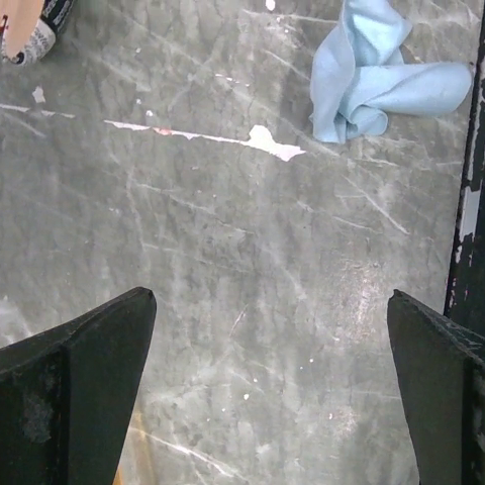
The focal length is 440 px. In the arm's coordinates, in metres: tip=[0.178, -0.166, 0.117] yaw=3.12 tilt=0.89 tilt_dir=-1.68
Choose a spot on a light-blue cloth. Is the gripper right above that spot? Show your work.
Light-blue cloth: at (367, 85)
Where the gripper would land: (256, 273)
Error right in the image ≈ 0.056 m
Error up in the image ≈ 0.103 m
Image right, in the arm's axes = (cos(yaw), sin(yaw)) = (cos(3.12), sin(3.12)) = (-1.000, 0.022)
Image up, in the arm's axes = (-sin(yaw), cos(yaw)) = (-0.022, -1.000)
Move = error right × image right + error up × image up = 0.056 × (-1.000, 0.022) + 0.103 × (-0.022, -1.000) = (-0.058, -0.102) m
New position = tip + move = (0.178, -0.166) + (-0.058, -0.102) = (0.120, -0.268) m
Distance to move = √((-0.058)² + (-0.102)²) = 0.117 m
Lined up (within 0.02 m)? 0.117 ≥ 0.02, so no
